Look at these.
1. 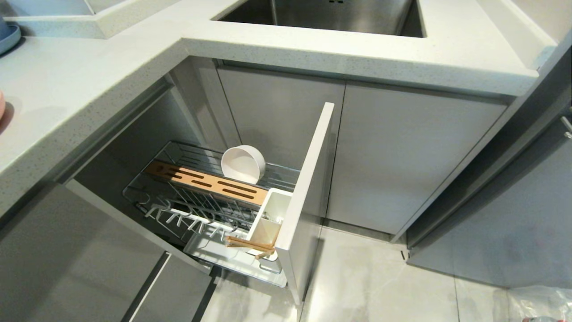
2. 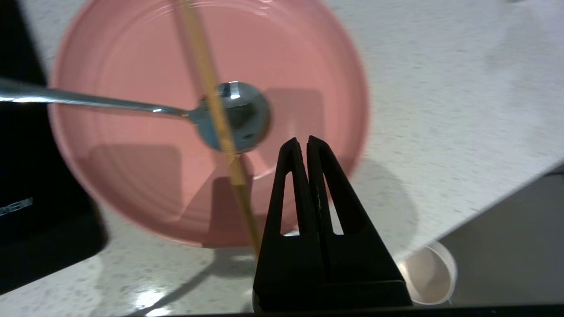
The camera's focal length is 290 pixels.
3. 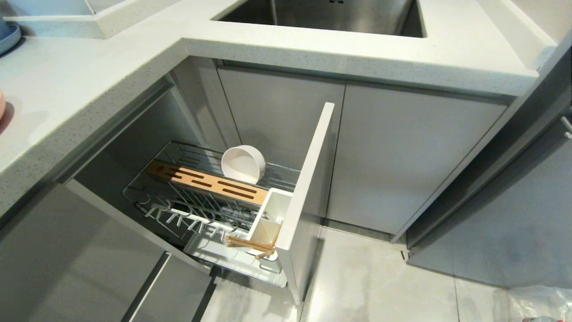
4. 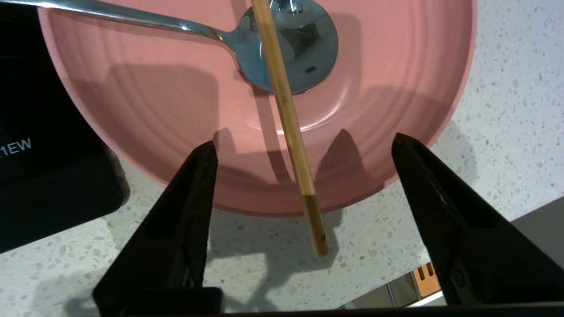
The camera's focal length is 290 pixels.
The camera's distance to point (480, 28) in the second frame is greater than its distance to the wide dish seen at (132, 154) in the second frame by 0.113 m.
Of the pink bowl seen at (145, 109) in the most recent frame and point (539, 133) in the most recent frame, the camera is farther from point (539, 133) in the most recent frame.
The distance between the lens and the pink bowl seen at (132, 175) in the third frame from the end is 0.185 m.
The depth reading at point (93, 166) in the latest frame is 0.147 m.
